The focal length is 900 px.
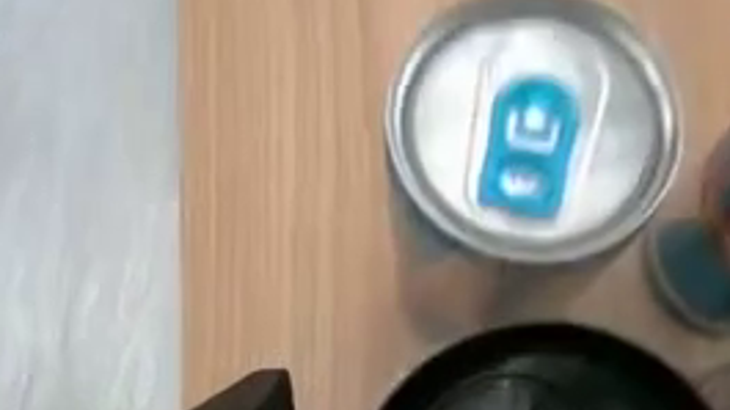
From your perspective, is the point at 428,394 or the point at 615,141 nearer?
the point at 428,394

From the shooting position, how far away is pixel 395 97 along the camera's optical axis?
16.1cm

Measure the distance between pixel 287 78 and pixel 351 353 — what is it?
0.317 feet

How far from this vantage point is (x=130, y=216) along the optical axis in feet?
1.147

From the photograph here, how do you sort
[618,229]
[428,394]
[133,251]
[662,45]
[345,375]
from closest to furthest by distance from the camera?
[428,394]
[618,229]
[345,375]
[662,45]
[133,251]

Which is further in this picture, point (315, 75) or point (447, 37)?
point (315, 75)

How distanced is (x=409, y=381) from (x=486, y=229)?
0.123ft

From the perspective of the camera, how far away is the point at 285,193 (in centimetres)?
29.9

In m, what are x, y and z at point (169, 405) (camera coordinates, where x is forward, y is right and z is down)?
(0.327, -0.070, 0.073)

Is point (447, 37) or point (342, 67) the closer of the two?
point (447, 37)

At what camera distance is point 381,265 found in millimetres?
290

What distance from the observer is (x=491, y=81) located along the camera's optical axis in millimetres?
162

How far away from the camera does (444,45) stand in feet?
0.539

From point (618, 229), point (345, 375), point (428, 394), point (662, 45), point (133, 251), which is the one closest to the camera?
point (428, 394)

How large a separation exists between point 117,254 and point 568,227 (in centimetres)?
23.2

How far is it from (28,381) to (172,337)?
53 millimetres

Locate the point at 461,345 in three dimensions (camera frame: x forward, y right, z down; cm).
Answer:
(12.7, 1.4, 2.0)

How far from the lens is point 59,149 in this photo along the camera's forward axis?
1.178 feet

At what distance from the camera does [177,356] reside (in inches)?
13.10

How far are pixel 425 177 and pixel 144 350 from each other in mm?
208

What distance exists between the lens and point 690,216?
0.245 meters

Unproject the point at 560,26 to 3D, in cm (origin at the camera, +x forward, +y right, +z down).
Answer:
(16.4, 3.6, -3.3)
